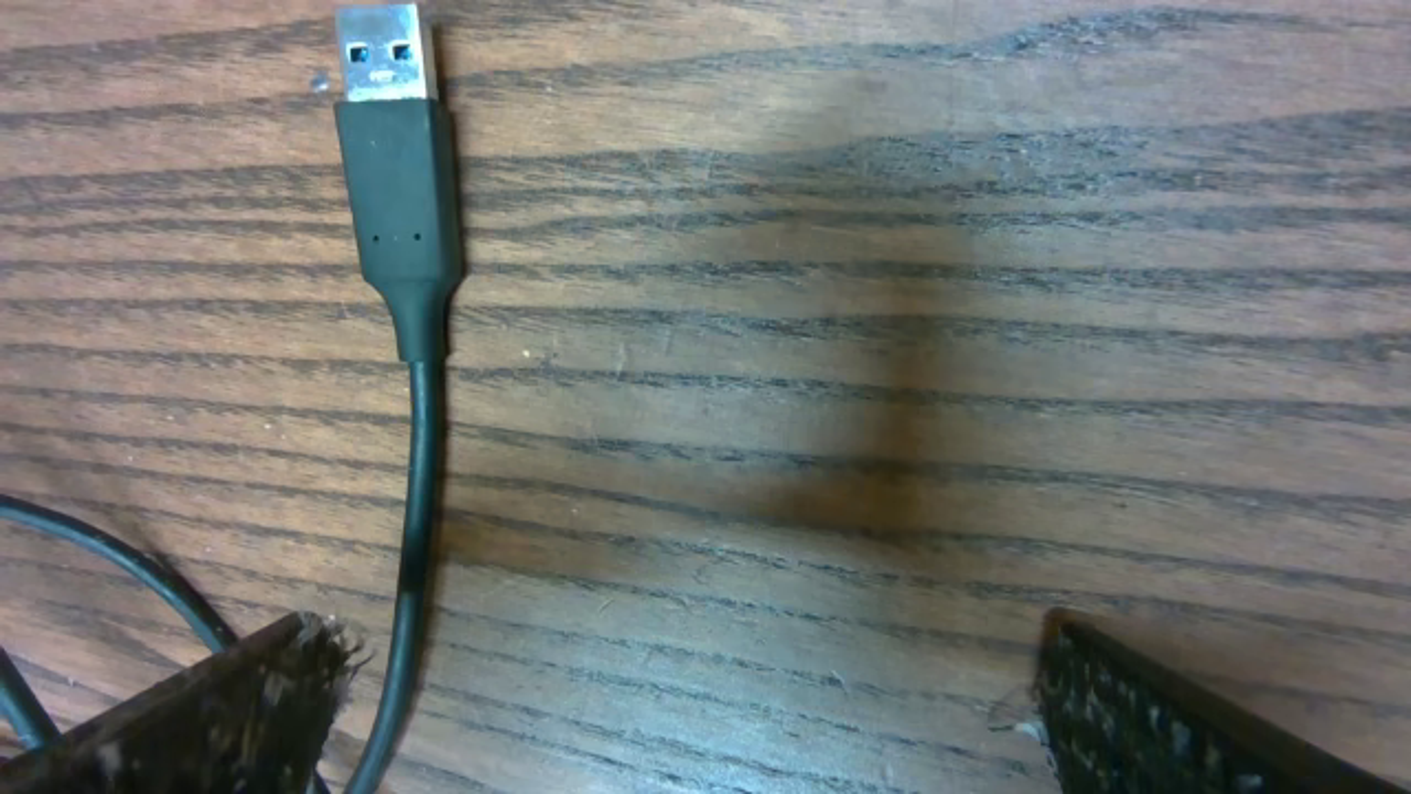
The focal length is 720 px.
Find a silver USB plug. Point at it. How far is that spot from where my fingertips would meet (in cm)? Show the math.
Where the fingertips would meet: at (698, 655), depth ≈ 9.5 cm
Silver USB plug: at (404, 62), depth ≈ 9.7 cm
Forward = object depth − fingertip depth = 9.7 − 9.5 = 0.2 cm
Right of the fingertips ≈ -4.0 cm
Down from the fingertips ≈ -8.0 cm
Total distance = √(forward² + right² + down²) = √(0.2² + (-4.0)² + (-8.0)²) = 8.9 cm
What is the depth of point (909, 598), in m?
0.100
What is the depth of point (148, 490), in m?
0.126
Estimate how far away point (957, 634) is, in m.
0.099
